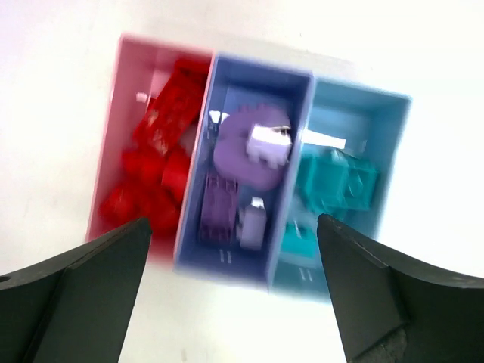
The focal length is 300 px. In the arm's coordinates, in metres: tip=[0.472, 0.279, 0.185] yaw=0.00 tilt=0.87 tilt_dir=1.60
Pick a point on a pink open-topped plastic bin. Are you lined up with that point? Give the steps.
Pink open-topped plastic bin: pixel (145, 60)
Where the gripper would land if lowered straight down: (243, 202)
Offset right in the image ≈ -0.085 m
Offset up in the image ≈ 0.128 m
Image right, in the arm's axes = (cos(yaw), sin(yaw)) = (cos(0.00), sin(0.00)) = (1.000, 0.000)
Image up, in the arm's axes = (-sin(yaw), cos(yaw)) = (0.000, 1.000)
Move = offset right × image right + offset up × image up = -0.085 × (1.000, 0.000) + 0.128 × (0.000, 1.000) = (-0.085, 0.128) m
New position = tip + move = (0.472, 0.279) + (-0.085, 0.128) = (0.387, 0.407) m
Distance to move = √((-0.085)² + 0.128²) = 0.154 m
Lined up (within 0.02 m)? 0.154 ≥ 0.02, so no
